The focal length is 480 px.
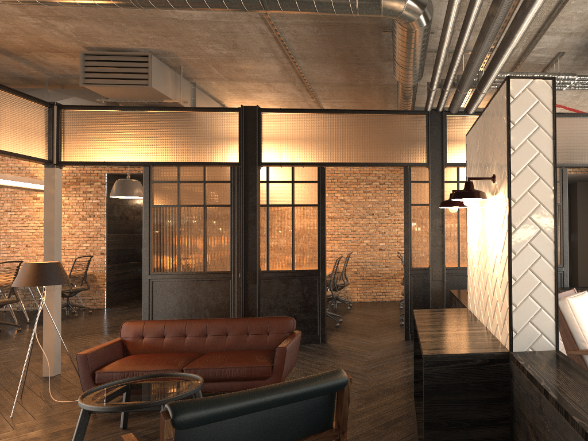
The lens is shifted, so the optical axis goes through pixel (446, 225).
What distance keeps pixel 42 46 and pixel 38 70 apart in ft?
2.71

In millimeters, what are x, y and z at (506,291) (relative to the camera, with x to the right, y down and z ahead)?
(292, 317, 2292)

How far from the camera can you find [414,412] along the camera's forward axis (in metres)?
3.41

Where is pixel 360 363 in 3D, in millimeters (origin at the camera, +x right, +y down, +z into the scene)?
(-906, 1481, 5108)

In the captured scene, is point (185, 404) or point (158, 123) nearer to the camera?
point (185, 404)

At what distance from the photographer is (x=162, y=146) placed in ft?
16.3

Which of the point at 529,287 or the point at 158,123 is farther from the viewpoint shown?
the point at 158,123

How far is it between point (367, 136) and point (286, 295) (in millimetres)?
2373

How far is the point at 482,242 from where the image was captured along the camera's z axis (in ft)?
9.56

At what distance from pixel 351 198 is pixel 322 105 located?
3696 mm

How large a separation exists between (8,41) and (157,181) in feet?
6.80

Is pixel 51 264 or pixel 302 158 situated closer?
pixel 51 264

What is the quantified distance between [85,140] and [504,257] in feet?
15.9

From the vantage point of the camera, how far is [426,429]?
7.13ft

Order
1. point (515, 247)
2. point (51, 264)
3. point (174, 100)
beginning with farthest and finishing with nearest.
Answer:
point (174, 100) > point (51, 264) > point (515, 247)

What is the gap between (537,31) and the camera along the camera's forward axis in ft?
13.4

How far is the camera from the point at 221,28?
3.95 meters

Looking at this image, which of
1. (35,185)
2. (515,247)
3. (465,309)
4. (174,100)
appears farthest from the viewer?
(35,185)

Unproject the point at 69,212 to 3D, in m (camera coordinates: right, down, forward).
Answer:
(-7.32, -0.24, 9.30)

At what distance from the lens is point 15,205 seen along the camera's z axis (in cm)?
920

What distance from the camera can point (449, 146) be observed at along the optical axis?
5268 mm

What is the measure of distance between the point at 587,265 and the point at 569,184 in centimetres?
216

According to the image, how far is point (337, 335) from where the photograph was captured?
659 cm
